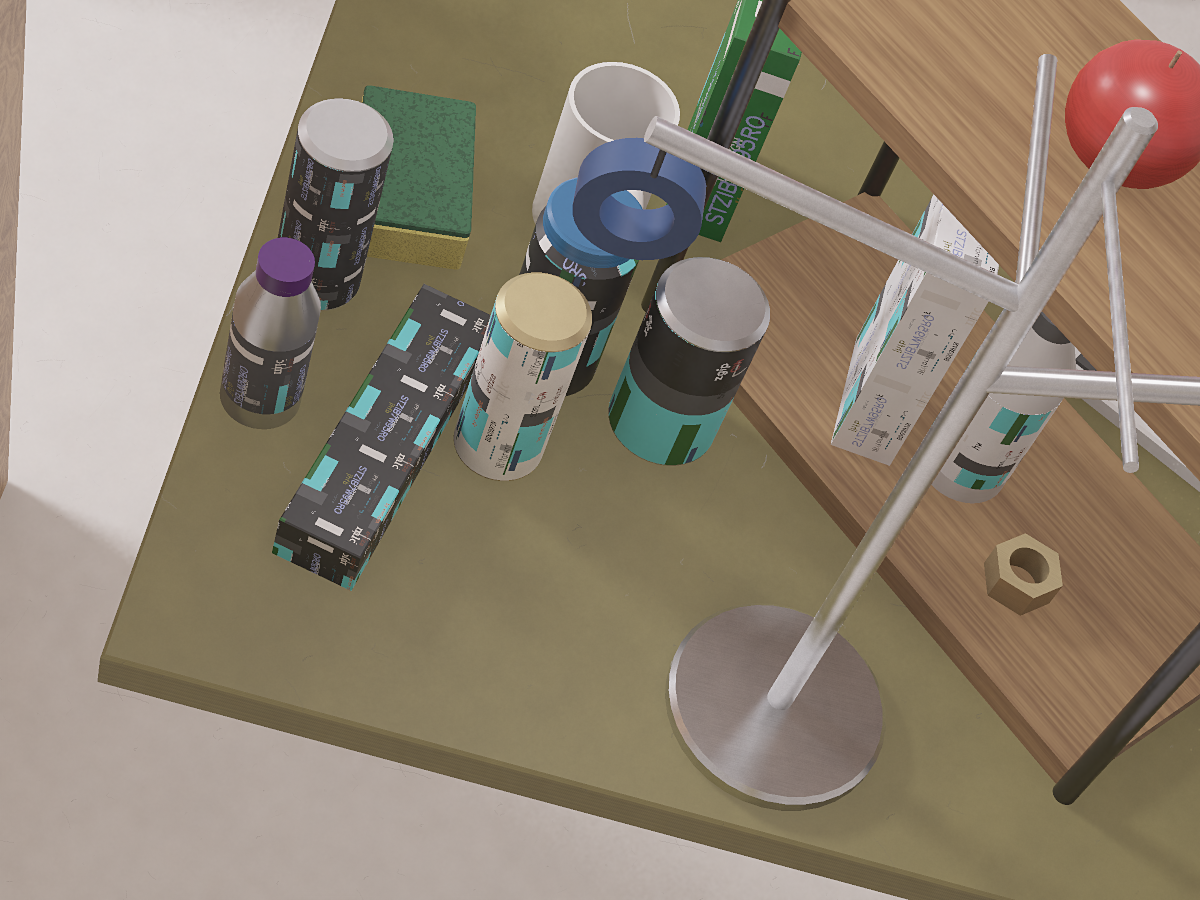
Depth to the nut located at (1029, 561), please. Report lengths in m. Return JSON. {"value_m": 1.32}
Which of the spot at pixel (731, 857) and the can located at (688, 360) is the camera farther from? Return JSON. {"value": "spot at pixel (731, 857)"}
What's the distance to the bottle located at (271, 337) from the camera position? Report lengths in m. Return JSON. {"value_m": 1.21}
